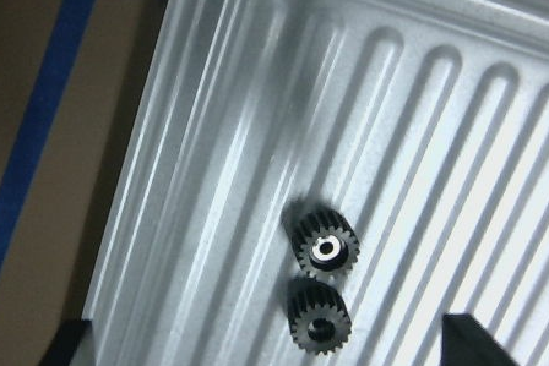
In terms of horizontal position, does the ribbed metal tray at (379,75) sit left of the gripper?
no
Image question: is the ribbed metal tray at (379,75) up or down from the bearing gear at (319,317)?
up
is the gripper left of the bearing gear?
yes
